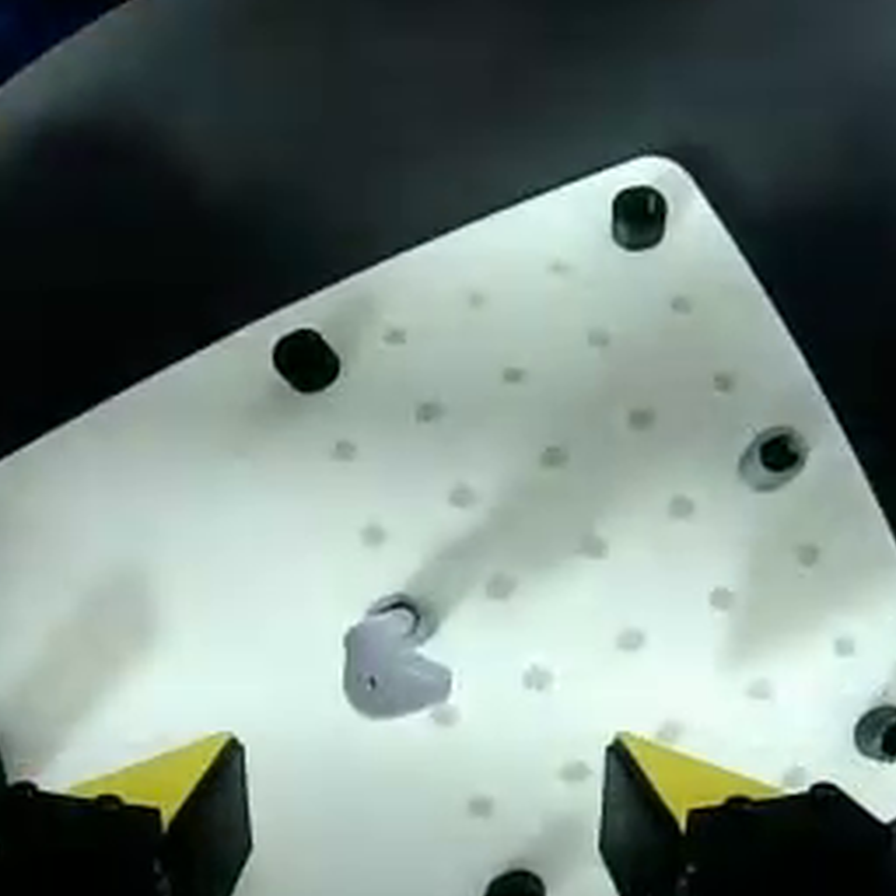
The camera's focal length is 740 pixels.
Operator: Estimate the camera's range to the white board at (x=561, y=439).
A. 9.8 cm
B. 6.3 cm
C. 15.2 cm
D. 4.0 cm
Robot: C.
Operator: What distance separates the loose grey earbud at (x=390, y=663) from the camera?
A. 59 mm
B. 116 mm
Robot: B.
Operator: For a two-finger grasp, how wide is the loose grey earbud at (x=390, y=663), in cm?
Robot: 1.4 cm
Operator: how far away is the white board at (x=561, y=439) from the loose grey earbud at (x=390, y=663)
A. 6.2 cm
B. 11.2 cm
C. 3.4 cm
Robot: A.
